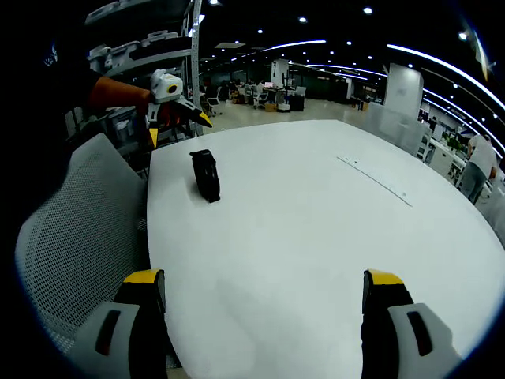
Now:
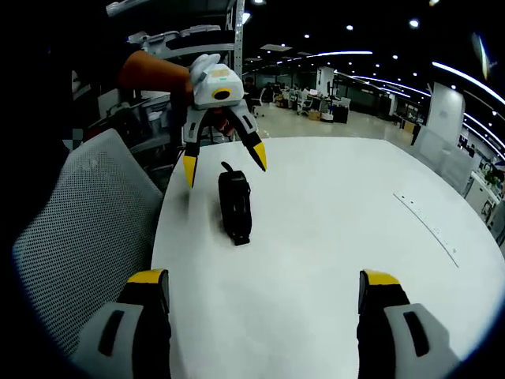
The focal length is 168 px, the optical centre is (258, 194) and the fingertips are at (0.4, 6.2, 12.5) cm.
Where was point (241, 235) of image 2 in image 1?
[213, 196]
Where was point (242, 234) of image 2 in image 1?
[213, 192]
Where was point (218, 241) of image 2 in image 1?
[197, 205]
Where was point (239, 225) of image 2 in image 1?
[211, 188]
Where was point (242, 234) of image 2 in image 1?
[213, 193]
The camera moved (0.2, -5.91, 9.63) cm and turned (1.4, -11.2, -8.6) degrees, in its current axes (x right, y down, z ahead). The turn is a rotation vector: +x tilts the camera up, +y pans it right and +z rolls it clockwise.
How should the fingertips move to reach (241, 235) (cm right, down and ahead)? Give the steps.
In image 1: (213, 196)
Lens distortion: small
Corrected for the turn = (213, 196) rotated by (-1.4, 11.2, 8.6) degrees = (247, 196)
Shift in y = 196 − 235 = -39 px
Pixels from centre = 196 − 194 = 2 px
Depth = (focal length × move down − pixels from centre × move ahead) / shift = (168 × (-5.91) − 2 × 9.63) / (-39) = (-992.88 − 19.26) / (-39) = -1012.14 / (-39) = 26.0 cm
Right of the camera ≈ -2.8 cm
Down from the camera ≈ 6.5 cm
From the fingertips = (right, down, depth) − fingertips = (-2.8, 6.5, 26.0) − (0.4, 6.2, 12.5) = (-3.2, 0.3, 13.5) cm
Between the fingers? no
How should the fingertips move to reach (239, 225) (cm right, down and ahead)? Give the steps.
In image 1: (211, 188)
Lens distortion: small
Corrected for the turn = (211, 188) rotated by (-1.4, 11.2, 8.6) degrees = (246, 188)
Shift in y = 188 − 225 = -37 px
Pixels from centre = 188 − 194 = -6 px
Depth = (focal length × move down − pixels from centre × move ahead) / shift = (168 × (-5.91) − (-6) × 9.63) / (-37) = (-992.88 − (-57.78)) / (-37) = -935.1 / (-37) = 25.3 cm
Right of the camera = (x − centre x) × depth / focal length = (239 − 258) × 25.3 / 168 = -2.9 cm
Down from the camera = (y − centre y) × depth / focal length = (225 − 194) × 25.3 / 168 = 4.7 cm
From the fingertips = (right, down, depth) − fingertips = (-2.9, 4.7, 25.3) − (0.4, 6.2, 12.5) = (-3.3, -1.5, 12.8) cm
Between the fingers? no
